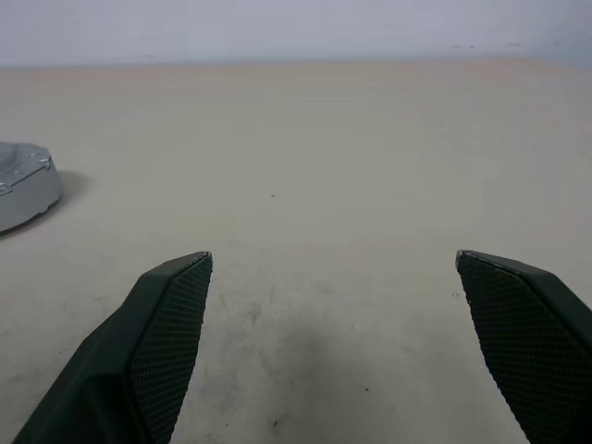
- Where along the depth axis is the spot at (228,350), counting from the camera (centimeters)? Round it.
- 14 cm
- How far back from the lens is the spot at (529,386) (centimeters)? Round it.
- 7 cm
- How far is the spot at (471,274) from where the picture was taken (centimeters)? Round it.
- 9 cm
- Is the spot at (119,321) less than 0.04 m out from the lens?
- no
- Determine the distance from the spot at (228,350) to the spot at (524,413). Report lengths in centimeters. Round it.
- 10 cm
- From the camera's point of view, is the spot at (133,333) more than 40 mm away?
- yes
